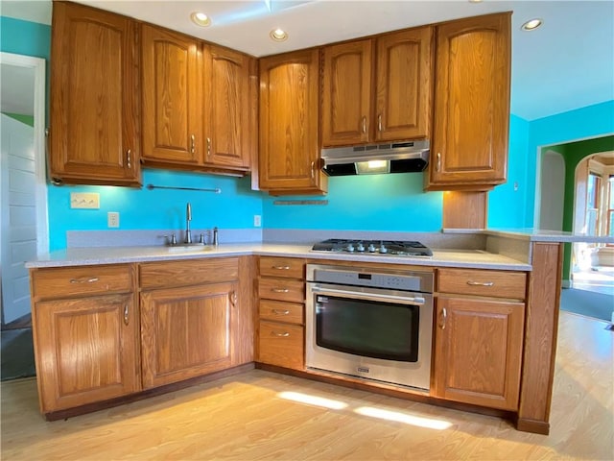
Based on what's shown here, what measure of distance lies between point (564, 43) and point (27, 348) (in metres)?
4.63

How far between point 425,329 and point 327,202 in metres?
1.30

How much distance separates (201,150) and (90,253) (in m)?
0.96

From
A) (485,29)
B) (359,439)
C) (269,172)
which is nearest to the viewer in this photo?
(359,439)

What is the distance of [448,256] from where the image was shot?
180cm

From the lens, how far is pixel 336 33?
6.55 ft

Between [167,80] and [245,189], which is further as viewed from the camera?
[245,189]

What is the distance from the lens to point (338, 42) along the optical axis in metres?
2.10

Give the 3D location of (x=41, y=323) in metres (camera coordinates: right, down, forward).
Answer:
(-1.35, 0.47, 1.50)

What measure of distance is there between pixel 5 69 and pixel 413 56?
322 cm

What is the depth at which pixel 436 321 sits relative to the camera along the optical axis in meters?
1.69

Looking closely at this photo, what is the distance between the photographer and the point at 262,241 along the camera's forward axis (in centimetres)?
279

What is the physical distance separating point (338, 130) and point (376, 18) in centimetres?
69

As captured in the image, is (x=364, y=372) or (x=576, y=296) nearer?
(x=364, y=372)

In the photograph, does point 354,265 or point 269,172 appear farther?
point 269,172

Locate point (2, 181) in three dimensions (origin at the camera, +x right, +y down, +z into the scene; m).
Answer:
(-2.87, -0.47, 2.79)

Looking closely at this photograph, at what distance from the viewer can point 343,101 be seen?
2.12 m

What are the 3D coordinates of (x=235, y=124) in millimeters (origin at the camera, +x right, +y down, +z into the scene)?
(-546, -810, 2254)

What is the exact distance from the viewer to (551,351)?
5.03ft

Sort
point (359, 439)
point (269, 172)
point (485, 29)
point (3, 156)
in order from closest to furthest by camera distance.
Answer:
1. point (359, 439)
2. point (485, 29)
3. point (269, 172)
4. point (3, 156)

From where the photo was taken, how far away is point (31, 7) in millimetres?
1761

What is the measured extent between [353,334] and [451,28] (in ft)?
6.64

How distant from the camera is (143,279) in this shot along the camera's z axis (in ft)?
5.63
